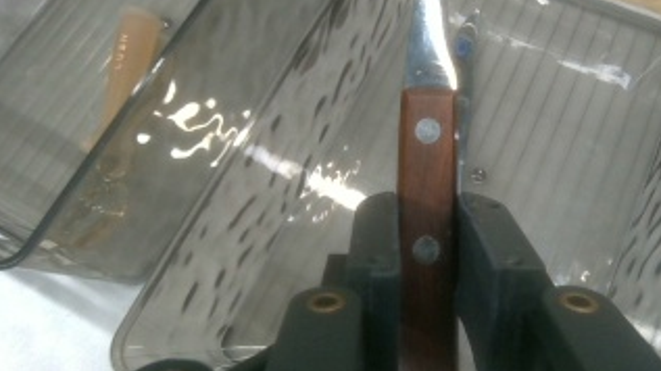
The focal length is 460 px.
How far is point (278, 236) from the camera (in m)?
0.218
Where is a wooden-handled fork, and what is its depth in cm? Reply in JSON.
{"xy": [426, 186], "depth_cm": 8.5}
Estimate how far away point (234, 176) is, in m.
0.156
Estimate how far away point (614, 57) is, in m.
0.240
